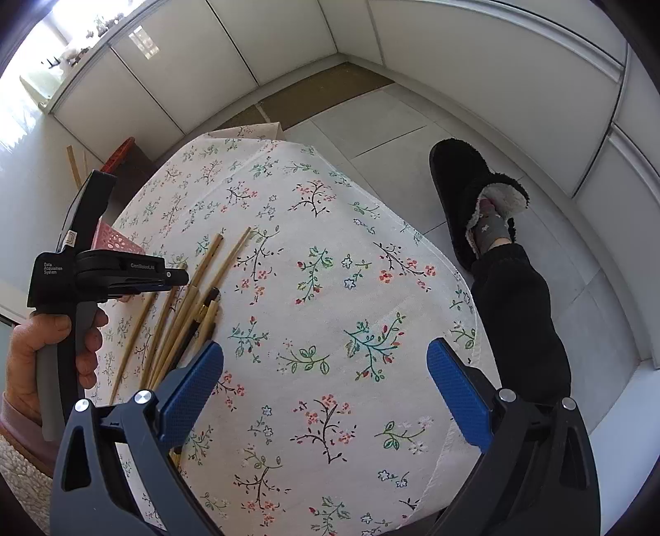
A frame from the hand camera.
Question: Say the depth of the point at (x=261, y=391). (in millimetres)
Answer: 191 millimetres

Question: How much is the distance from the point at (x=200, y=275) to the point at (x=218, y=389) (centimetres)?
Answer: 12.7 centimetres

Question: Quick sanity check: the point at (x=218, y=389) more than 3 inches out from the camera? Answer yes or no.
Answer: yes

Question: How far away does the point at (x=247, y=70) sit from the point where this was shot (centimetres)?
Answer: 78.5 centimetres

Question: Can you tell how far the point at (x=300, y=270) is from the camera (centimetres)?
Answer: 22.4 centimetres

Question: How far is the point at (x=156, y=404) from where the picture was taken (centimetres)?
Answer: 6.2 centimetres

